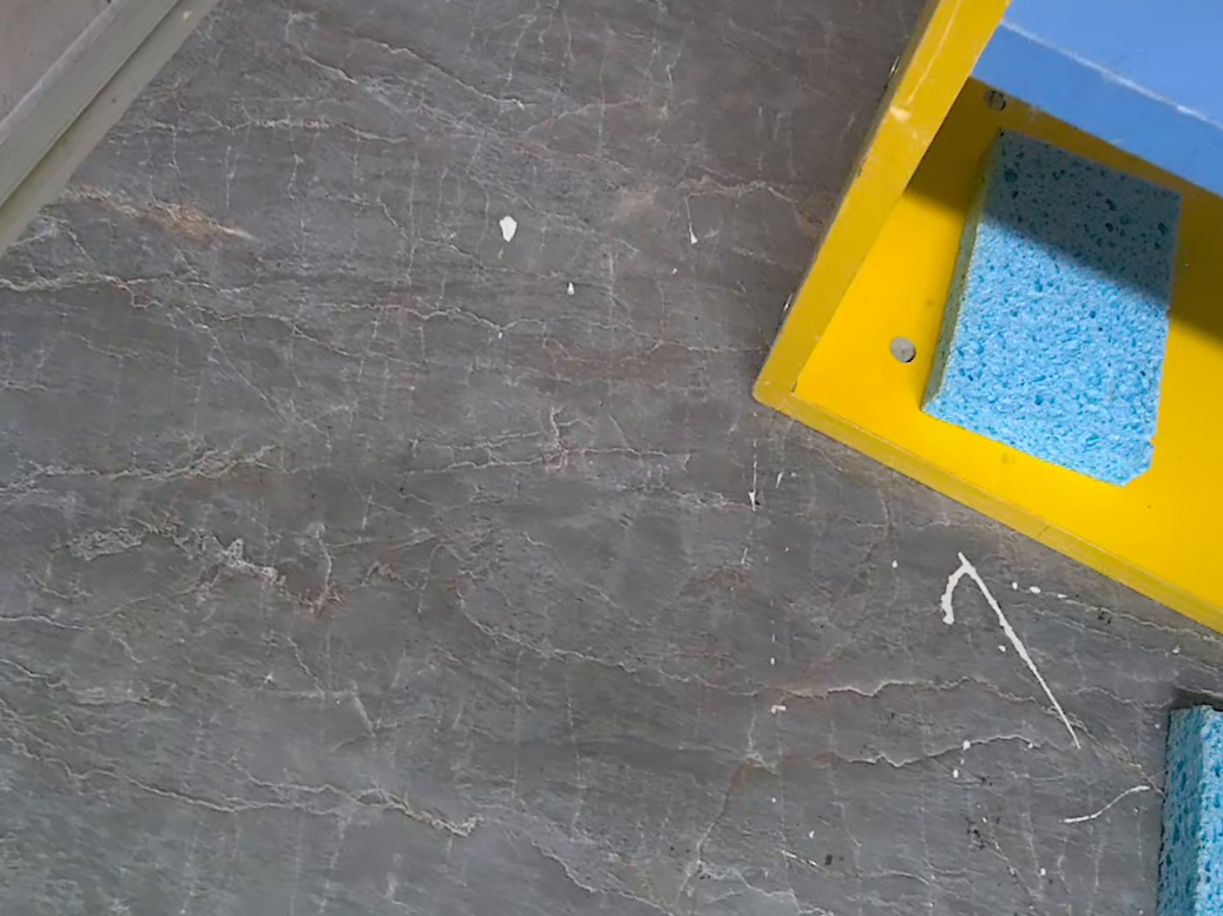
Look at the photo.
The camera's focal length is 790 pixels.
1. Someone directly in front of the camera, looking back at it, wants to face the blue sponge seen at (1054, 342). Should they turn left or right?
Left.
2. Counting pixel rows from the top of the image, which of the blue sponge or the white scratch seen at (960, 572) has the higher row index?
The white scratch.
